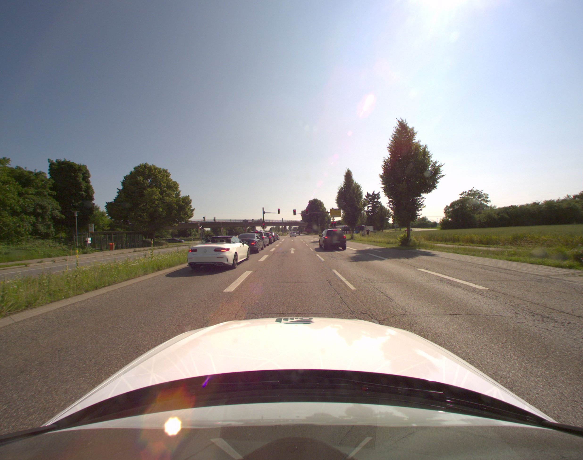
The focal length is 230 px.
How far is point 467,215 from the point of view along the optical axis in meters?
60.6

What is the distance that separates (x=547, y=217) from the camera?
187 ft

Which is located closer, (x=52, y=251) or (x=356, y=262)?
(x=356, y=262)

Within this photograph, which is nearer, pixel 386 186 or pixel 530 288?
pixel 530 288

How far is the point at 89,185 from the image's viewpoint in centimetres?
3405

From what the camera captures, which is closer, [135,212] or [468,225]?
[135,212]

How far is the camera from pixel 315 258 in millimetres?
12577

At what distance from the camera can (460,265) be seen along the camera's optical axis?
969 centimetres

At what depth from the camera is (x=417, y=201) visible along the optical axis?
2047cm

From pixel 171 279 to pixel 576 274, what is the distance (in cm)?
1306

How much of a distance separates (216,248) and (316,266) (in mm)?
4133

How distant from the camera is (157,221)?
37.3 m

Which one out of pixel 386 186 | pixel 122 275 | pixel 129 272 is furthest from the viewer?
pixel 386 186

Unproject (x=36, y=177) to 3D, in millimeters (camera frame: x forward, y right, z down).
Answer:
(26884, -29967, -6118)

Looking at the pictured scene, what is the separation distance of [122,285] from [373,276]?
7.69 meters

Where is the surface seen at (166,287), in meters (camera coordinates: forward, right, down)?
(6.41, -3.49, 1.58)

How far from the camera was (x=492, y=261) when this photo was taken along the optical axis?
10572mm

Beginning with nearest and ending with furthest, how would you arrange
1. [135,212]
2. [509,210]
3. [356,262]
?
[356,262]
[135,212]
[509,210]

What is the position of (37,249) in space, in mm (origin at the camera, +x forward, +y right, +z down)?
(21988, -24397, 1896)

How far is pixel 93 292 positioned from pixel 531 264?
1512 centimetres

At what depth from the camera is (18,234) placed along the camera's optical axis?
22140 mm

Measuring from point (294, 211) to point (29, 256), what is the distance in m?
41.5

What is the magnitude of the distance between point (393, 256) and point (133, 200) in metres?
39.2
